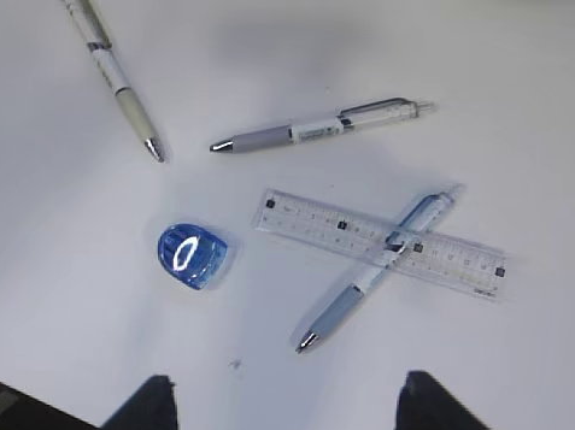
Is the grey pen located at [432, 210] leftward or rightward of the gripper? right
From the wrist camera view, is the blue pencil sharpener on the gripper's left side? yes
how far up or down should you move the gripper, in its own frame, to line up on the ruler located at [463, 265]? down by 7.9 centimetres
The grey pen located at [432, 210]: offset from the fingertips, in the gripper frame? right by 9.9 centimetres; down by 4.9 centimetres; forward by 25.3 centimetres
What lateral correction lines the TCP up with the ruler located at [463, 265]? right by 11.7 centimetres
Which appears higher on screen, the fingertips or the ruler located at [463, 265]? the ruler located at [463, 265]
